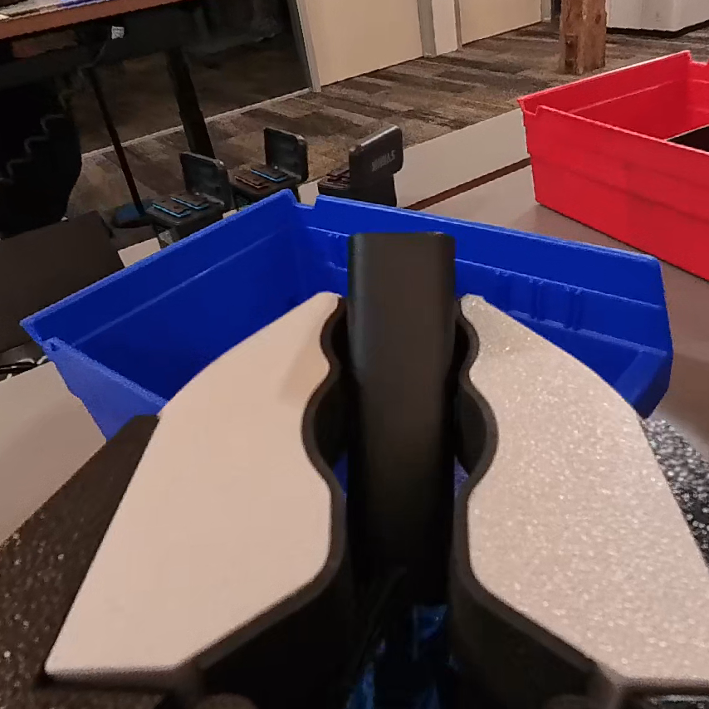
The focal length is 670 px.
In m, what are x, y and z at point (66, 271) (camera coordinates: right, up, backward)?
(-0.266, 0.078, -0.643)

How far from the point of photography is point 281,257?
0.51 meters

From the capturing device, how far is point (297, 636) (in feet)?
0.23

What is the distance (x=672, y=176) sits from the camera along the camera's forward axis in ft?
1.56

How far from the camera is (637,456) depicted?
0.282 feet

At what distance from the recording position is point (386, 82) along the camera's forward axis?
13.976ft

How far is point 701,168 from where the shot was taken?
17.55 inches

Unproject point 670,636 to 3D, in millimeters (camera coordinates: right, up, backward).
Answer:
(32, -28, -65)

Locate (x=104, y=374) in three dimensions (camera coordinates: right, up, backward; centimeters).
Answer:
(-11.8, -0.9, -32.7)

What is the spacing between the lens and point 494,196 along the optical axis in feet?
2.26

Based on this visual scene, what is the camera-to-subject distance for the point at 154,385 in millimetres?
450

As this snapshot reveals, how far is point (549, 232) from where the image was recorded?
23.84 inches
